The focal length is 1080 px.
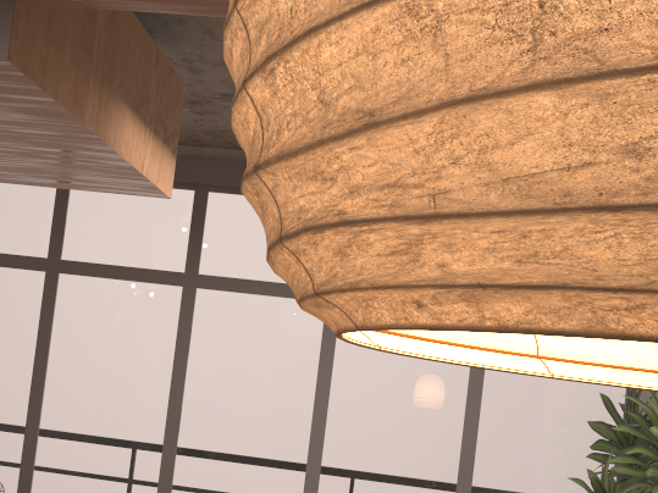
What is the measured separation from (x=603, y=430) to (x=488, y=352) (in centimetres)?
649

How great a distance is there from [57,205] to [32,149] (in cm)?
332

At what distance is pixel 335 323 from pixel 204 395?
23.6ft

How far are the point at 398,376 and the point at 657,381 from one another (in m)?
6.87

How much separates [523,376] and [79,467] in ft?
10.3

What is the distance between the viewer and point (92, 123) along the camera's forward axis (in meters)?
4.03

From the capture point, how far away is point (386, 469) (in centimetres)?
726

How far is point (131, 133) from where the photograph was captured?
179 inches

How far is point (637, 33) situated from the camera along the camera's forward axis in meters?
0.23

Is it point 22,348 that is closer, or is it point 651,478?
point 651,478

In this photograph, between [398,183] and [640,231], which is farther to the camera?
[398,183]

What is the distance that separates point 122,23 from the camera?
4301 millimetres

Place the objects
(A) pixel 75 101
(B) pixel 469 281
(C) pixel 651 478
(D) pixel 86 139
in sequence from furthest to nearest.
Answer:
(C) pixel 651 478 → (D) pixel 86 139 → (A) pixel 75 101 → (B) pixel 469 281

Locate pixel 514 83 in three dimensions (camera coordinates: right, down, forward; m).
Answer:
(0.04, -0.04, 0.25)

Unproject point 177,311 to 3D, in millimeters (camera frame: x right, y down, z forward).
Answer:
(-1069, 460, 7544)

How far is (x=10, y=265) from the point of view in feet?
25.2

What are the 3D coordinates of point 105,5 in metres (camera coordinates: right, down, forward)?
(-0.65, -0.70, 3.18)

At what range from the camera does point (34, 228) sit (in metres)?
7.72

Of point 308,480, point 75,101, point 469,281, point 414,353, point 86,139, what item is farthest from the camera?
point 308,480

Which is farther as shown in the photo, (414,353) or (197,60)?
(197,60)

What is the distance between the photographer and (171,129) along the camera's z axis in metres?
5.21

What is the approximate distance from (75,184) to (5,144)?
80cm

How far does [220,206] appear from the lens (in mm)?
7628
